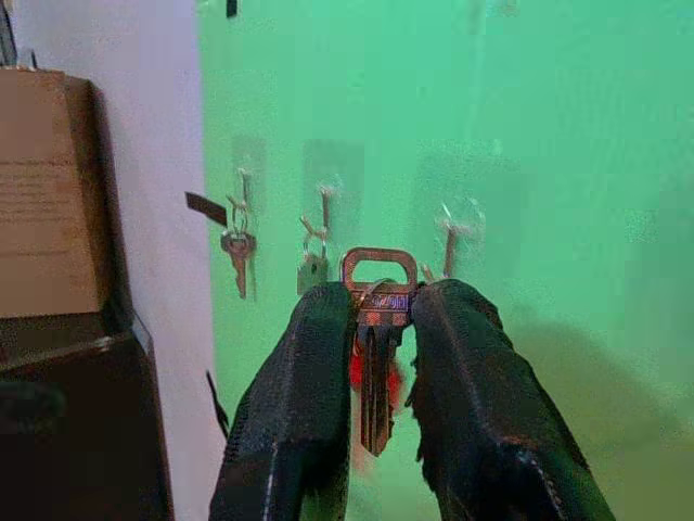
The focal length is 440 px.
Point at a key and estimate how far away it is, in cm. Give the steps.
Pixel: (384, 301)
Endpoints: (377, 249), (388, 438)
Span in pixels = √((388 − 377)² + (438 − 249)²) = 189 px
True span ≈ 4.9 cm
Depth = focal length × true span / span in pixels = 440 × 4.9 / 189 = 11.4 cm
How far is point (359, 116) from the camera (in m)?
0.177
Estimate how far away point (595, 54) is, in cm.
10.2
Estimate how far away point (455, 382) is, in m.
0.068
